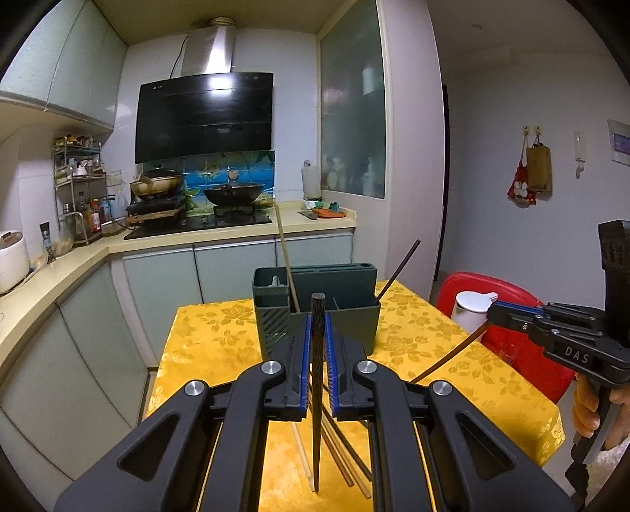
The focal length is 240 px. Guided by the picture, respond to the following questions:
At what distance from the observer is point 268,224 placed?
107.8cm

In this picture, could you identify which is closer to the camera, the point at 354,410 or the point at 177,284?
the point at 354,410

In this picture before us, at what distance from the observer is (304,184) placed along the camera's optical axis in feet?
5.009

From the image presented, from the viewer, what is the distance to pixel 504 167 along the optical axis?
4.676 feet

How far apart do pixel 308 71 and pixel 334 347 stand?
1834 mm

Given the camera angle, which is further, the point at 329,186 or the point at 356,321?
the point at 329,186

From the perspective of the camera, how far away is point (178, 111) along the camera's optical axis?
1041 mm

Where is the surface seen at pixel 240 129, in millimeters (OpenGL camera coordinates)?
(-432, 769, -1216)

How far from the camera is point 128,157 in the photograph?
1107 millimetres

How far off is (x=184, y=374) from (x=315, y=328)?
386 millimetres

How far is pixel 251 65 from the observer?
1178 millimetres

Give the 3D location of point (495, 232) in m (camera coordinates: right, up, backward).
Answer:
(1.558, 0.250, -1.653)

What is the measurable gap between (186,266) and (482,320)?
114.9 cm

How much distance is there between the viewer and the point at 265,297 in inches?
14.33

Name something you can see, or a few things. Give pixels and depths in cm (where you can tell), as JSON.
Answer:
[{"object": "yellow tabletop", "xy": [221, 347], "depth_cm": 45.0}, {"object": "dark chopstick", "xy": [316, 414]}]

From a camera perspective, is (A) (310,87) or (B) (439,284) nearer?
(A) (310,87)

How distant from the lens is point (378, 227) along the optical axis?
984 millimetres

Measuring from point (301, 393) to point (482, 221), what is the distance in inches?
91.03
